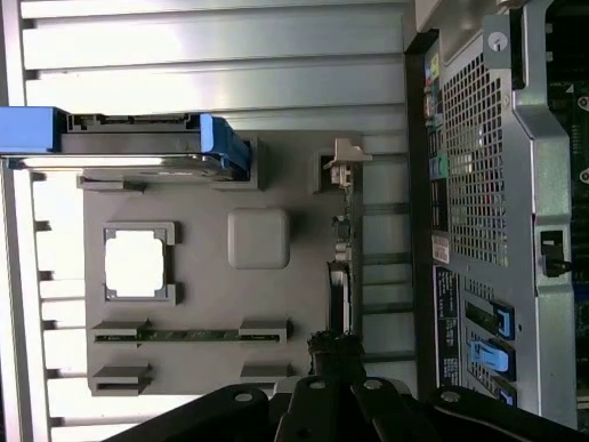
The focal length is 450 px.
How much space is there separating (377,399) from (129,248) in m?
0.279

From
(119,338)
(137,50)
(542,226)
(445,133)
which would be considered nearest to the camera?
(542,226)

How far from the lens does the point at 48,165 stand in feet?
0.698

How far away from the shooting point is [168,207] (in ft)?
1.160

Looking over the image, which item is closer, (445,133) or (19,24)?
(445,133)

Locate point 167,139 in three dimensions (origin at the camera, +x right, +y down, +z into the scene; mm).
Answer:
(-57, -36, 203)

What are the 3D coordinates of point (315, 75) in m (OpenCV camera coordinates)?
(0.017, -0.114, 0.352)

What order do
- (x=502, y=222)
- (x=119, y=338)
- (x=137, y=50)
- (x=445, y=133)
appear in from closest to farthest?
(x=502, y=222)
(x=445, y=133)
(x=119, y=338)
(x=137, y=50)

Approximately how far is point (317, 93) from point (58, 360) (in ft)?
0.984

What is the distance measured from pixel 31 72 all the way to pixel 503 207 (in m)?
0.364

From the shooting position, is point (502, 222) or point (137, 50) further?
point (137, 50)

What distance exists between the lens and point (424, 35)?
0.302m

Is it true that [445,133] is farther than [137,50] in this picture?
No

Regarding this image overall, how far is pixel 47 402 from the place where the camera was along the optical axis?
370 millimetres

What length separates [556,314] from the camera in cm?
18.7

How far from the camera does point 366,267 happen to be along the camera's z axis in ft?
1.176

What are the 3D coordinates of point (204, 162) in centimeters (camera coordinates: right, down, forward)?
(-4.3, -2.8, 21.9)

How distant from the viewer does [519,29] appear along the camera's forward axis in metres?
0.201

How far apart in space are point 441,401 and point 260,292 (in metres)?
0.262

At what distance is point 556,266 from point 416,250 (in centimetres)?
15.7

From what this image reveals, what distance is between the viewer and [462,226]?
0.274 metres

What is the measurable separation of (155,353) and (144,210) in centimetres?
11.3

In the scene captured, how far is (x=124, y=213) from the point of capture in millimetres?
354
